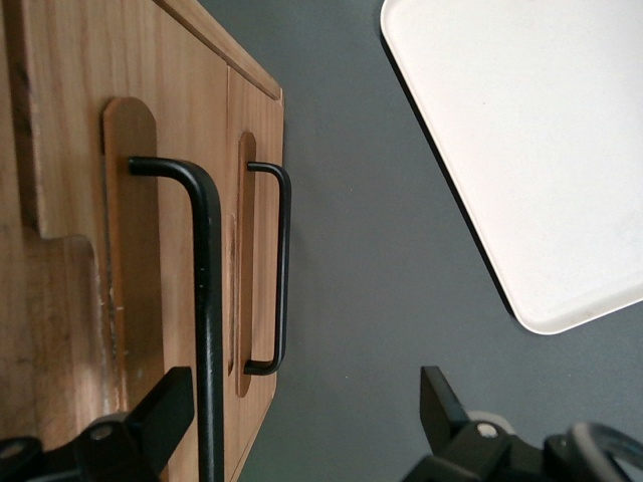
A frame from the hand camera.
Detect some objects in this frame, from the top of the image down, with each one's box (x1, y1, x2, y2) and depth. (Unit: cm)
white tray: [381, 0, 643, 334], 37.6 cm
wooden cabinet: [0, 0, 283, 480], 12.6 cm

